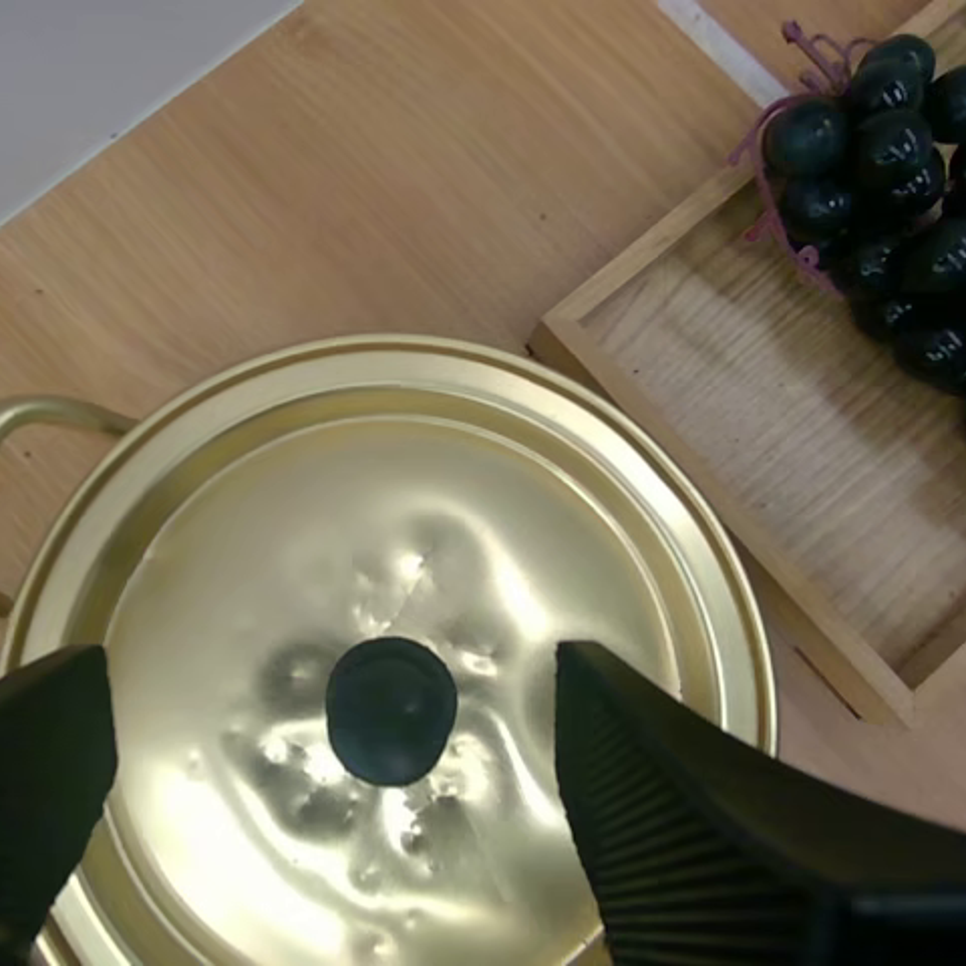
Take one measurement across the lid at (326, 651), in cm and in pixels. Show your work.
Actual size ≈ 16.7 cm
Opposite edges: (7, 651), (765, 651)
Apparent size = 765 - 7 = 758 px
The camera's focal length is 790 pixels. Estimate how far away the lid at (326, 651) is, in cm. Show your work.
Distance from the camera = focal length × actual size / apparent size = 790 × 16.7 / 758 = 17.4 cm
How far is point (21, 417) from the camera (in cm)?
16.6
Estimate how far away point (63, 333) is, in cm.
25.8
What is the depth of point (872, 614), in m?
0.240
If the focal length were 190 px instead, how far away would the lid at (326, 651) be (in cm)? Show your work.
Distance from the camera = focal length × actual size / apparent size = 190 × 16.7 / 758 = 4.2 cm
